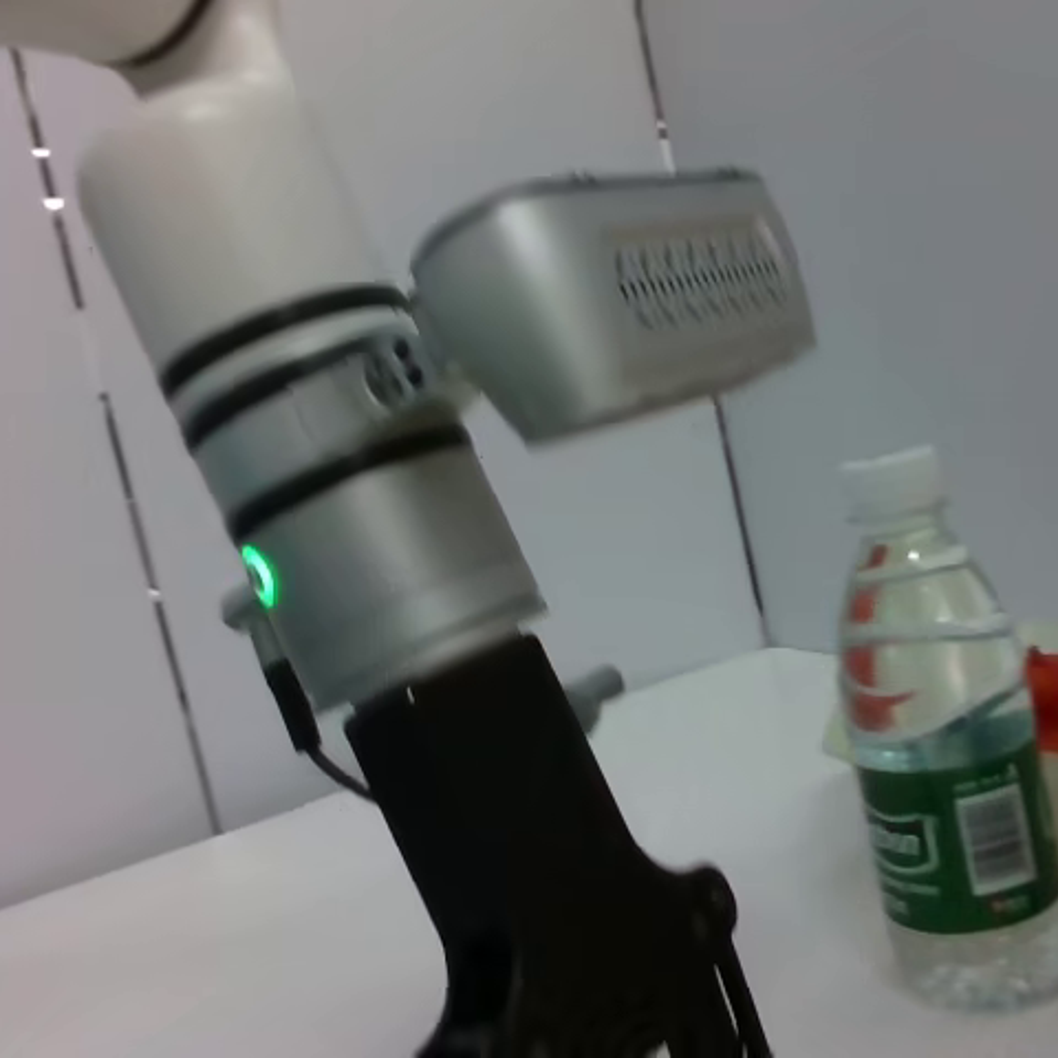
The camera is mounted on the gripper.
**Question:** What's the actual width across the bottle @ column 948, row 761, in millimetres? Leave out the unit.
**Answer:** 60

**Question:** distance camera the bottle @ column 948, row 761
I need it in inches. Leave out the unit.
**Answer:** 16.2

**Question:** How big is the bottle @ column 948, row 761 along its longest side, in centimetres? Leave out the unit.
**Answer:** 17.7

